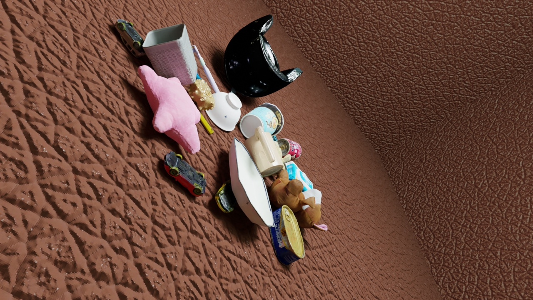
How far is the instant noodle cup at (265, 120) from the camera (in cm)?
115.8
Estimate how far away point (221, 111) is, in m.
1.01
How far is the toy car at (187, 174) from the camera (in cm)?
73.9
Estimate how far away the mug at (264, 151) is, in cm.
104.6
